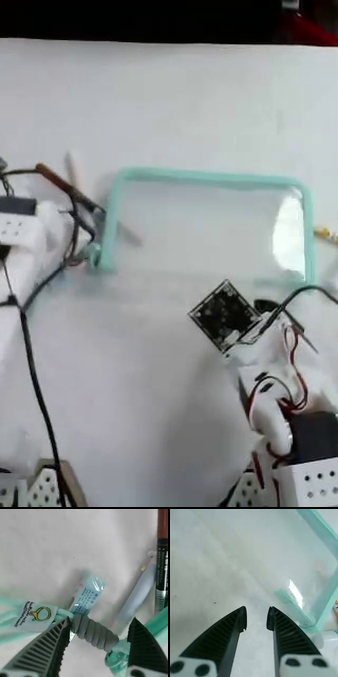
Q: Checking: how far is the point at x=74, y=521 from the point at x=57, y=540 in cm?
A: The direct distance between the point at x=74, y=521 and the point at x=57, y=540 works out to 2.3 cm.
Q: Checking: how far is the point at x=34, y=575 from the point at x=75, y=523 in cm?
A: The direct distance between the point at x=34, y=575 and the point at x=75, y=523 works out to 6.1 cm.
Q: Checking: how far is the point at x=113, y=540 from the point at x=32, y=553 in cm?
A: The direct distance between the point at x=113, y=540 and the point at x=32, y=553 works out to 7.8 cm.
